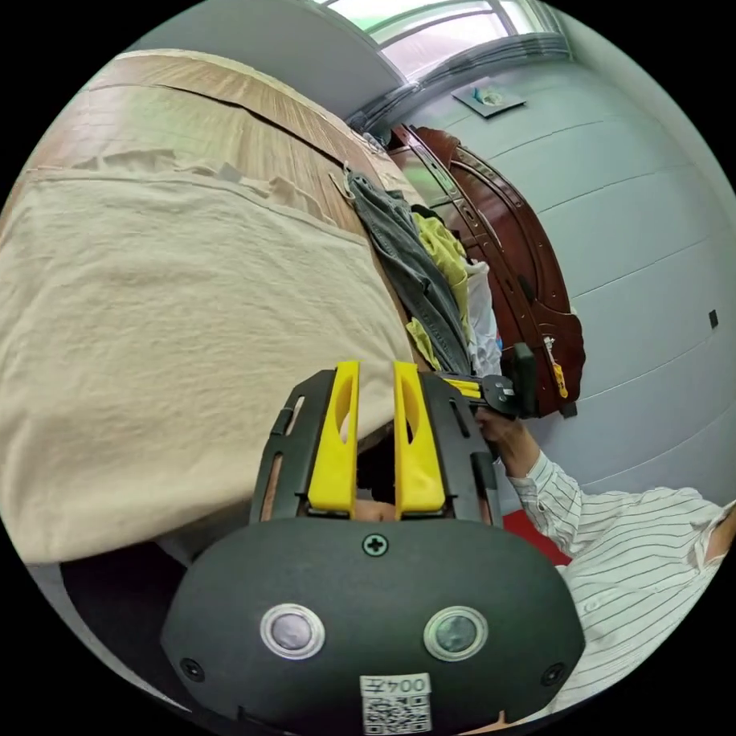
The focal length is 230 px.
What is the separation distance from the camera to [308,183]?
0.43 m

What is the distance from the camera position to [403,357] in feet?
1.39

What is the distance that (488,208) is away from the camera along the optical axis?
3.903ft

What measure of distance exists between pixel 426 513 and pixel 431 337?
1.708 feet

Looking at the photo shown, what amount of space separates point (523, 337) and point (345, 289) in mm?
1135

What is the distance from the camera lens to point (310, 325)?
28.4 cm

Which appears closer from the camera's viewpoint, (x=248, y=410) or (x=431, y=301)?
(x=248, y=410)

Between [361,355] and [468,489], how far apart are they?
0.29m

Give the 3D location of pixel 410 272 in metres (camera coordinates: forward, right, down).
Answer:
(0.509, 0.100, -0.227)

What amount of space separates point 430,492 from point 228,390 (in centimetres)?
18.3

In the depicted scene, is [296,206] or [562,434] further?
[562,434]

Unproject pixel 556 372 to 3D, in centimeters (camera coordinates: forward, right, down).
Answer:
(102.2, 106.9, 2.5)

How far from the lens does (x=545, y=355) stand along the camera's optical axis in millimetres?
1044

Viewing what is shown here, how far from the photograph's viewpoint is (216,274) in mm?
196

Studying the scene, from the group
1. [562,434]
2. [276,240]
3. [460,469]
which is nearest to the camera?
[460,469]

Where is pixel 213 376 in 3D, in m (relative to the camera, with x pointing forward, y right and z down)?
(0.170, -0.134, 0.007)

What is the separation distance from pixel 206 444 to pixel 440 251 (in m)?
0.64

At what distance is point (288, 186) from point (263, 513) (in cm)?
46.8

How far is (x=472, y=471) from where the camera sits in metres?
0.07

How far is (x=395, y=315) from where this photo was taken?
45.0 centimetres

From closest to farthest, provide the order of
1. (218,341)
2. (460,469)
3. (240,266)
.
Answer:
(460,469) → (218,341) → (240,266)

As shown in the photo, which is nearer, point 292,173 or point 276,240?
point 276,240

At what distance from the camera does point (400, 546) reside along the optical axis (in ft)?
0.15
